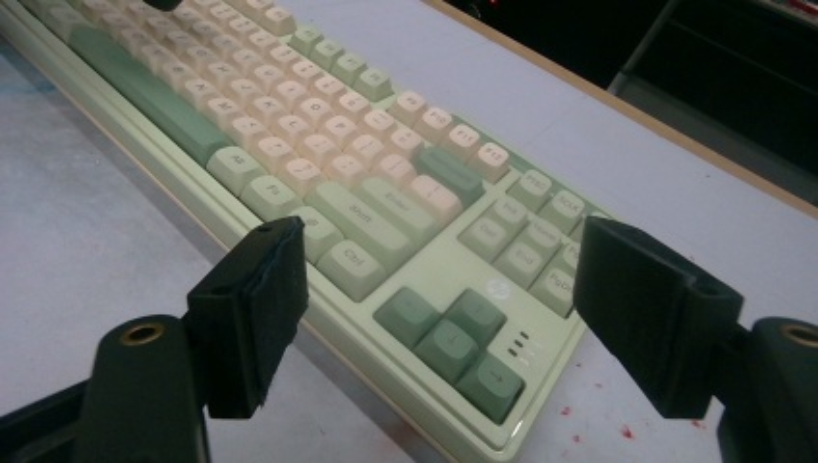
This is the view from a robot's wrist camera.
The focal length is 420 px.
If the image is read out row by row starting from the top, is the space bar reached before the Ctrl key at [350, 267]?
A: no
B: yes
=> B
If you rotated this photo by 180 degrees, would the space bar be the lower of the two, compared with the Ctrl key at [350, 267]?
A: yes
B: no
=> A
In a horizontally flipped copy of this photo, which side of the space bar would the Ctrl key at [350, 267] be on: left or right?
A: right
B: left
=> B
Is pulling the Ctrl key at [350, 267] to the left in the photo a way to move it away from the space bar?
A: yes
B: no
=> B
Would the centre of the photo get closer to the keyboard at [269, 124] if the keyboard at [269, 124] were nudged slightly leftward?
A: yes
B: no
=> B
